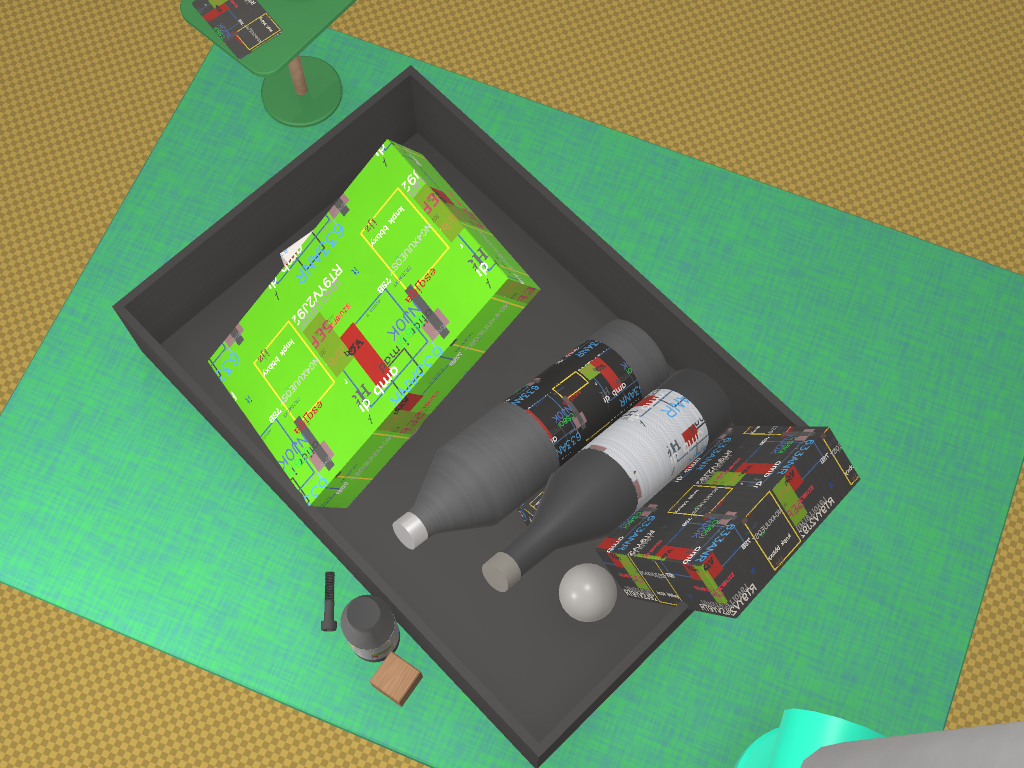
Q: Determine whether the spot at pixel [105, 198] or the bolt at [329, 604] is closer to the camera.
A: the bolt at [329, 604]
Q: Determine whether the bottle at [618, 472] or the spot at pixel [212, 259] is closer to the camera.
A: the bottle at [618, 472]
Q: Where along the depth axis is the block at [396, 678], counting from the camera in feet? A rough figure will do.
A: approximately 4 ft
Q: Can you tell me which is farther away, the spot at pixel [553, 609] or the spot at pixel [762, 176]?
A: the spot at pixel [762, 176]
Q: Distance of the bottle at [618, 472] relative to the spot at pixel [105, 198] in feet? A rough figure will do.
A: approximately 4 ft
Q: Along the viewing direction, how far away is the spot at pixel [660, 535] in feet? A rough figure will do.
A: approximately 4 ft
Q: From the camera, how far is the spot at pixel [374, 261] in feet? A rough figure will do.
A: approximately 4 ft
